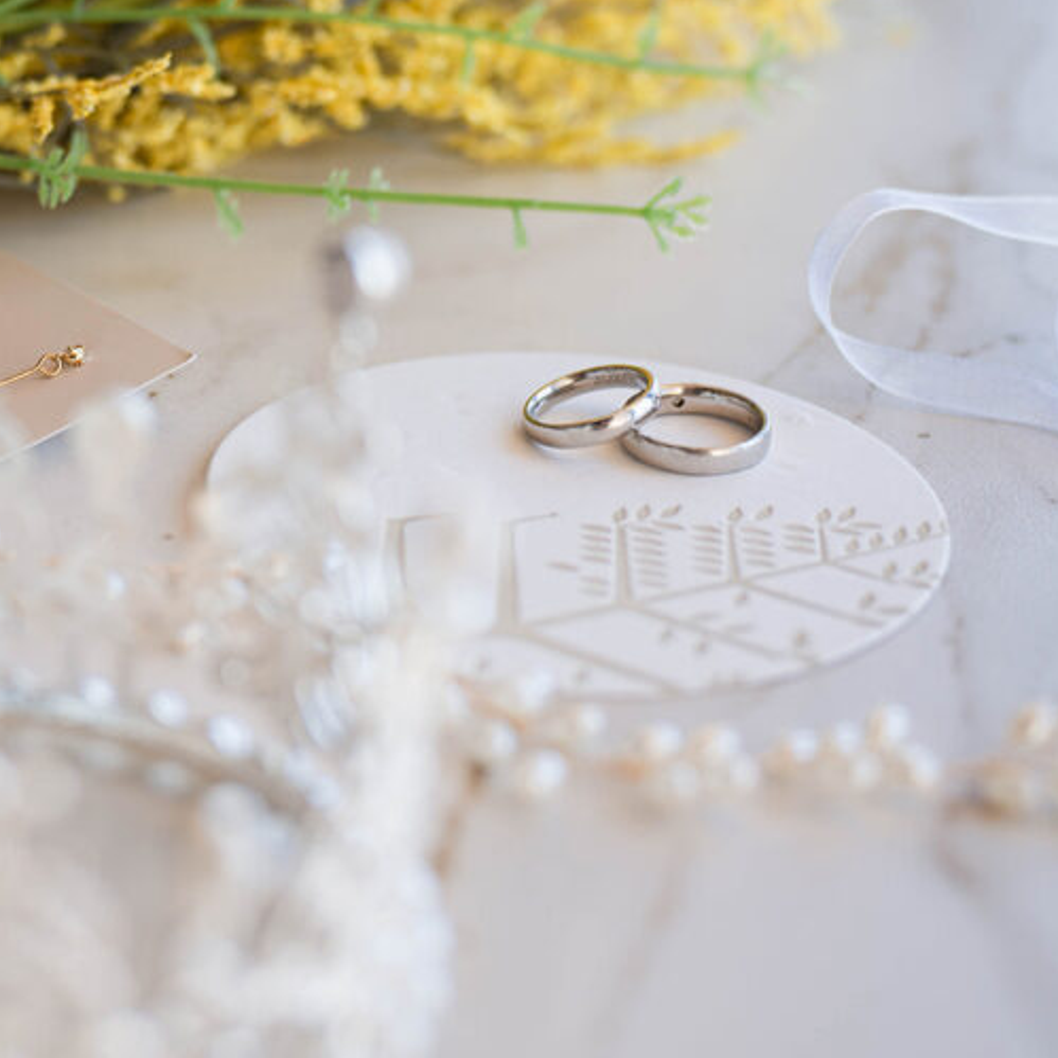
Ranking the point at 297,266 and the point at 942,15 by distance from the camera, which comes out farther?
the point at 942,15
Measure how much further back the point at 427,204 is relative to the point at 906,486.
roughly 0.086 metres
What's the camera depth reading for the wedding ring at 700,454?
roughly 0.451 metres
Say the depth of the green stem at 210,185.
roughly 0.469 metres
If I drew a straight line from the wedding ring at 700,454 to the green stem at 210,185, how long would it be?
roughly 0.087 metres
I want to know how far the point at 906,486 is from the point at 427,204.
roughly 0.118 metres
